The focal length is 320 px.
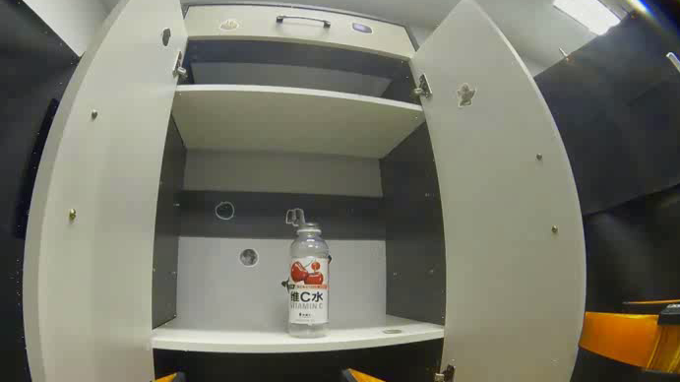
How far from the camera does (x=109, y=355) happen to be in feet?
0.601

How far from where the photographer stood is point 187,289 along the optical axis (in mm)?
585

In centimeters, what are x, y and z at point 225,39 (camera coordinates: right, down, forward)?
(-20.3, -35.3, 54.2)

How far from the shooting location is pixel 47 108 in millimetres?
705

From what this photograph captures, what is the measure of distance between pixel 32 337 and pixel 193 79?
67.2 centimetres

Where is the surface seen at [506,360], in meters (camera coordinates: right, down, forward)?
(0.236, 0.232, 0.320)

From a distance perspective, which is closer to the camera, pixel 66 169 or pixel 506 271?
pixel 66 169

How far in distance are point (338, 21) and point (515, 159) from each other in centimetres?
52.0

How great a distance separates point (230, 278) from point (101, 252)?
0.444 meters

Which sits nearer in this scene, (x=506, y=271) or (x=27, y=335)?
(x=27, y=335)

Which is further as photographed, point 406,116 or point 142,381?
point 406,116

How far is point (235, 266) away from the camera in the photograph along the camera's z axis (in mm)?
631

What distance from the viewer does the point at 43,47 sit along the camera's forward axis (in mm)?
607

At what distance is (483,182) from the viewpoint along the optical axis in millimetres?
441

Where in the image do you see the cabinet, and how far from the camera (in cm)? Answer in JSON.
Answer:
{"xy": [295, 119], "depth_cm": 60.6}

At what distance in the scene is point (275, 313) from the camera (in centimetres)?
63.1

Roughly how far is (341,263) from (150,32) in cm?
62.9

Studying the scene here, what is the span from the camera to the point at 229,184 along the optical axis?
2.225 ft
